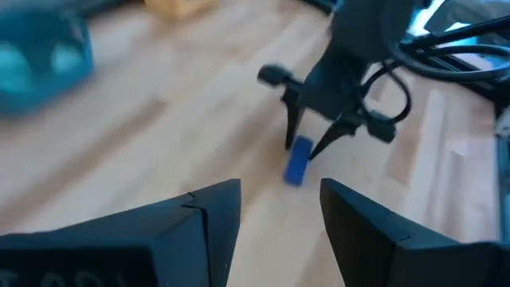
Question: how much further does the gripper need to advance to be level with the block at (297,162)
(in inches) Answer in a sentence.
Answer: The fingertips would draw even with the block at (297,162) after a forward move of 9.3 inches.

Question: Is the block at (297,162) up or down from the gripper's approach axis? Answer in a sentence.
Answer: For pointing at the block at (297,162), the required vertical shift in the gripper's frame is down.

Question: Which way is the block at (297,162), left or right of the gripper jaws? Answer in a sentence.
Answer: For alignment with the block at (297,162), the direction of travel is right.

